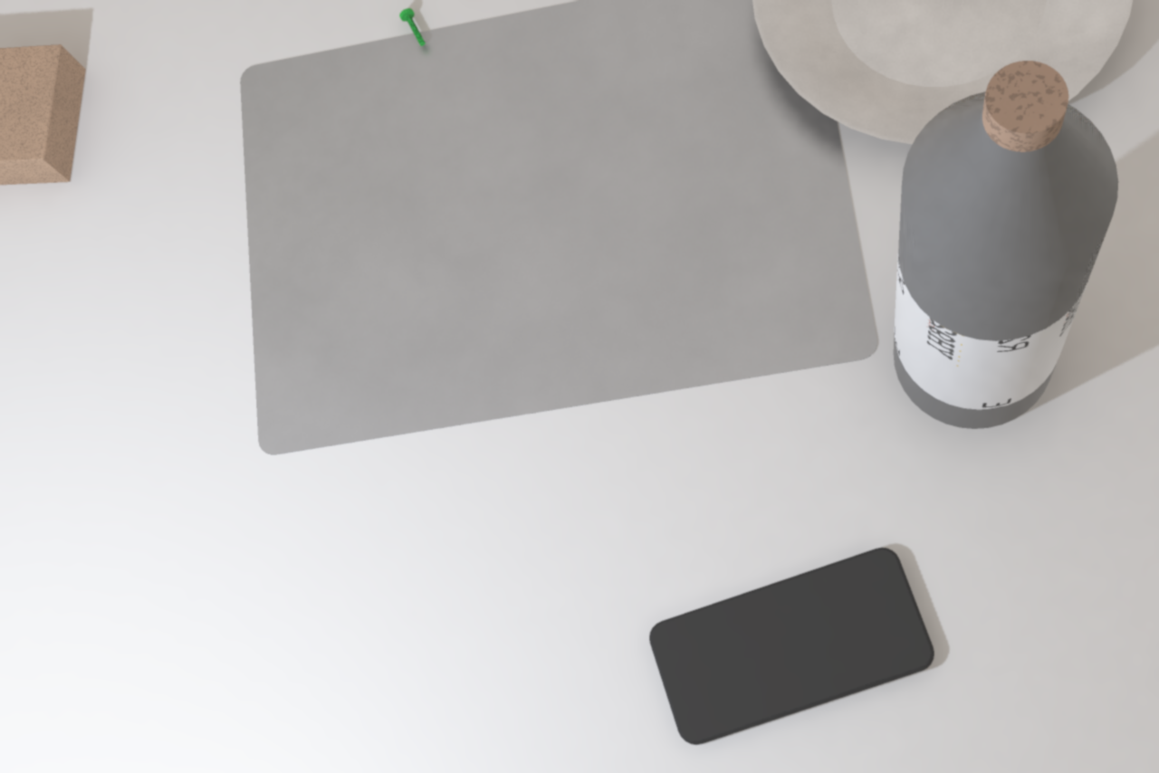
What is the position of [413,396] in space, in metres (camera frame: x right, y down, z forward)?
(-0.099, 0.006, 0.916)

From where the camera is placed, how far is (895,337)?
82.1 centimetres

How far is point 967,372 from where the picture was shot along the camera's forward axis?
75.8 cm

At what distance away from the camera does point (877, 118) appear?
2.937 feet

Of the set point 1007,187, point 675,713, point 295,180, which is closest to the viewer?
point 1007,187

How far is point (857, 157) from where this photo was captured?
2.989 feet

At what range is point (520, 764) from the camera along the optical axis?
0.843 metres

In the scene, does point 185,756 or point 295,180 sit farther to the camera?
point 295,180

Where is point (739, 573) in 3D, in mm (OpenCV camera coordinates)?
(89, 104, 852)

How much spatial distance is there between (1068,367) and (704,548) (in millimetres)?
226

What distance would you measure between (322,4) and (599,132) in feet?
0.700

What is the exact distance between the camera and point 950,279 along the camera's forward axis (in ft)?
2.144

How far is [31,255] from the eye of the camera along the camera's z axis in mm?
993

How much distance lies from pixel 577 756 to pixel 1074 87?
1.536 feet

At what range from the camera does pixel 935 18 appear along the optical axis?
922mm

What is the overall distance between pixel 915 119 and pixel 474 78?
27.6cm

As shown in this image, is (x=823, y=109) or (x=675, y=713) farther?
(x=823, y=109)
